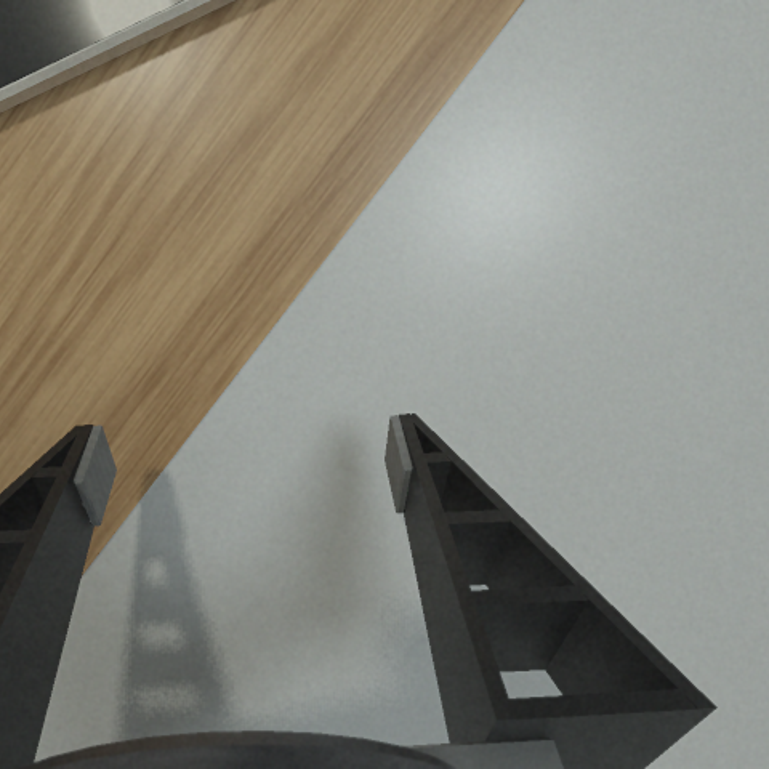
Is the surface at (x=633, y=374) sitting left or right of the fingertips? Right.
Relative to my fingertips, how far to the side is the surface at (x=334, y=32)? Right 1 inch.
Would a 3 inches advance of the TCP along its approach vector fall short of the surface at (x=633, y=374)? No.
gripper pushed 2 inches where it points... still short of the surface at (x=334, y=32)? Yes.
